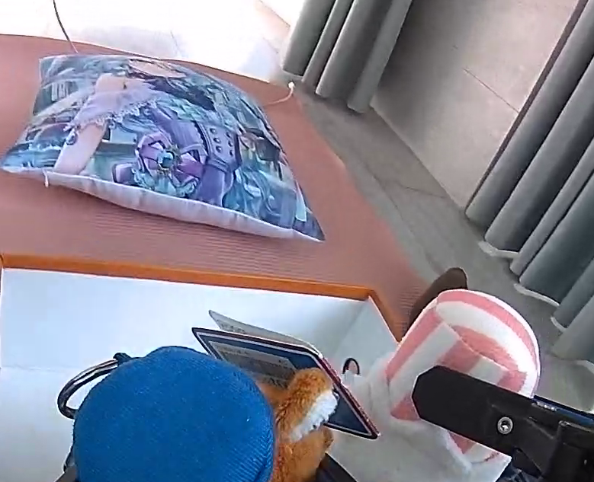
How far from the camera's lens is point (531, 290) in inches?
35.65

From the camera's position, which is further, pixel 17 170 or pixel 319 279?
pixel 319 279

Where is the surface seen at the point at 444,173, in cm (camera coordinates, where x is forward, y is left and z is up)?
(114.1, -30.4, 14.4)

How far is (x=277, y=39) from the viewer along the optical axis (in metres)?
1.659

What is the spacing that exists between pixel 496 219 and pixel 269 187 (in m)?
0.505

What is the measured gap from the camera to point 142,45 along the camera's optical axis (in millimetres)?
1205

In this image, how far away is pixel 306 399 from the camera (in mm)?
126

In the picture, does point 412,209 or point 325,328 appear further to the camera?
point 412,209

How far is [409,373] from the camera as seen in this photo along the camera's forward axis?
19.3cm

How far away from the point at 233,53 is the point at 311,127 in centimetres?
43.3

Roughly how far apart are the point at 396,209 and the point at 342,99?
428 millimetres

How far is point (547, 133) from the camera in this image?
2.945 feet

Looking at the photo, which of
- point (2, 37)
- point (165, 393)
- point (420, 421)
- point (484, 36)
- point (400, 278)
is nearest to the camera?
point (165, 393)

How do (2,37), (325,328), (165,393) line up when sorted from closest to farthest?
(165,393), (325,328), (2,37)

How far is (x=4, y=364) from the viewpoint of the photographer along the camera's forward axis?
15.46 inches

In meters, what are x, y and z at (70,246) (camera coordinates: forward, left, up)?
(0.548, 0.228, -0.001)

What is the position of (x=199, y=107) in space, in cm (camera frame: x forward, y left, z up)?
(64.3, 10.8, 15.6)

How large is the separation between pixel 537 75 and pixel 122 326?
2.790 feet

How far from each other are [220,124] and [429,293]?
1.012 ft

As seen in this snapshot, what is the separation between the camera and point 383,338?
45.2cm

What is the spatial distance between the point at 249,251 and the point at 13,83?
49.1cm

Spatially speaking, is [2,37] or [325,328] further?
[2,37]

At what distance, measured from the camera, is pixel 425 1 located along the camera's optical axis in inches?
47.72
